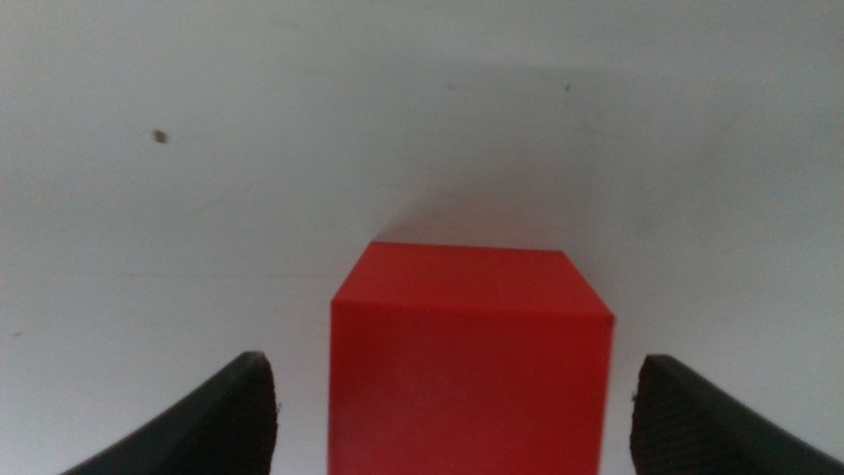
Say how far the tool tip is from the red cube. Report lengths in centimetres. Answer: 3.0 centimeters
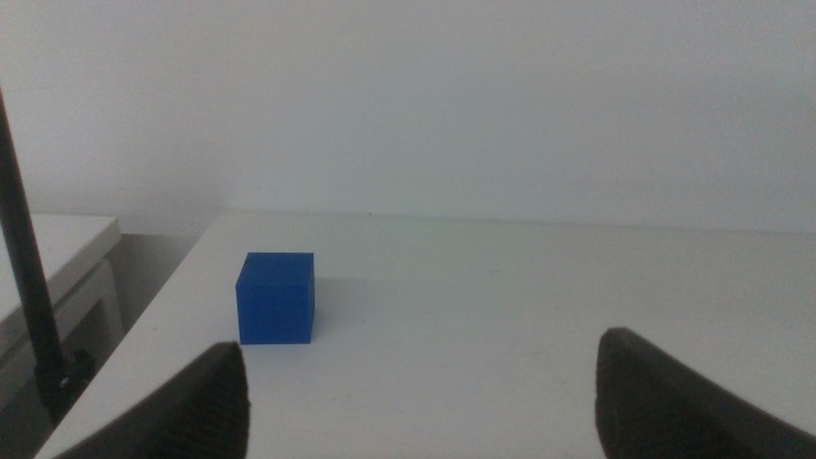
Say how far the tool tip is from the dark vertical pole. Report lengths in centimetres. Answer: 42.6 centimeters
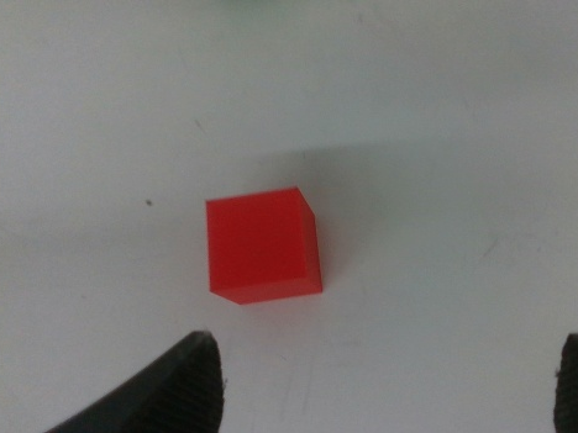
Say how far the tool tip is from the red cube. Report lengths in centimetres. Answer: 16.4 centimeters
